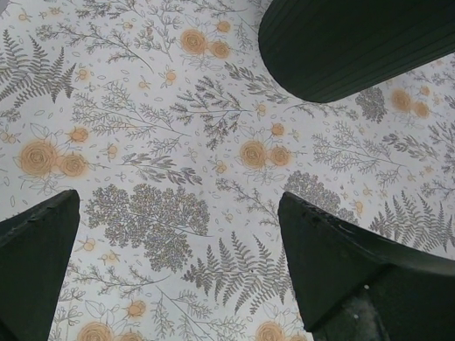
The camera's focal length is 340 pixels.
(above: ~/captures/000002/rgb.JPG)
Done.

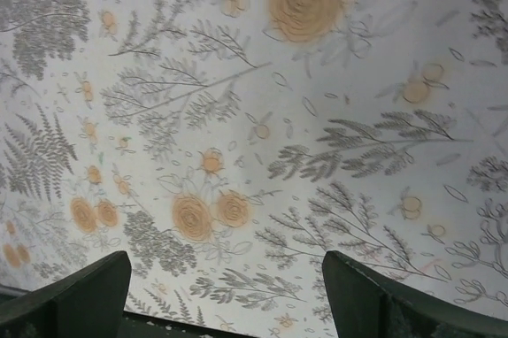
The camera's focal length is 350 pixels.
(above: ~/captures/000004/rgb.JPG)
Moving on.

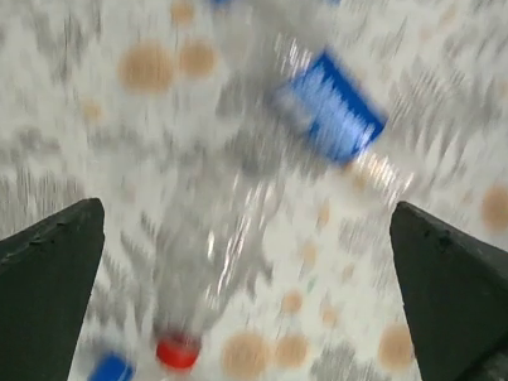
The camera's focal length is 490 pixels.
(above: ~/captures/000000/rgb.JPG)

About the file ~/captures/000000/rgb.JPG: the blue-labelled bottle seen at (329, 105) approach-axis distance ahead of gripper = 7 inches
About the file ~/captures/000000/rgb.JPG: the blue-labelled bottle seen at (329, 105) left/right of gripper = right
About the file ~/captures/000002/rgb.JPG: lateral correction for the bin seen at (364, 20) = right
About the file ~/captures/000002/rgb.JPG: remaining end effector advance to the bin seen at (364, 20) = 9 inches
